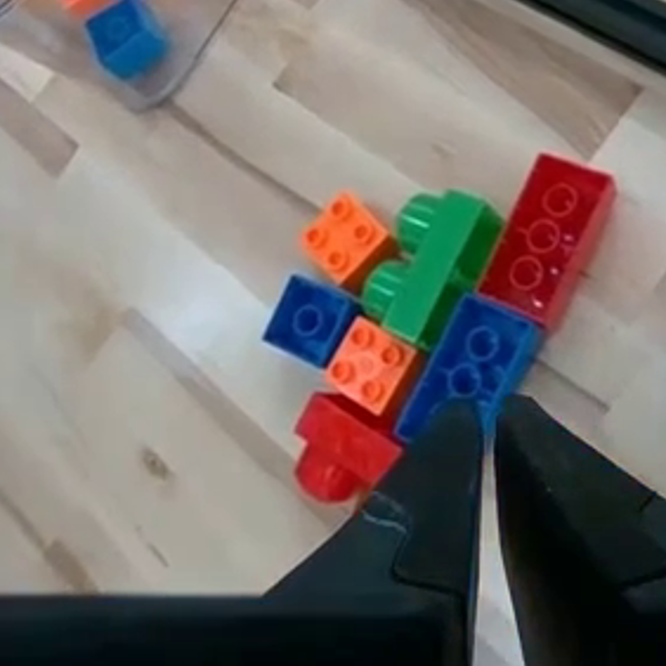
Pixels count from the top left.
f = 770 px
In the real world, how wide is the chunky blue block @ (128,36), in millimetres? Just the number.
37
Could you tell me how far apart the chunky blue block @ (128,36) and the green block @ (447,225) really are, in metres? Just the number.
0.218
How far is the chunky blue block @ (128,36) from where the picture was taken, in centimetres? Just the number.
40.0
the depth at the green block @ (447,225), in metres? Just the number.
0.306
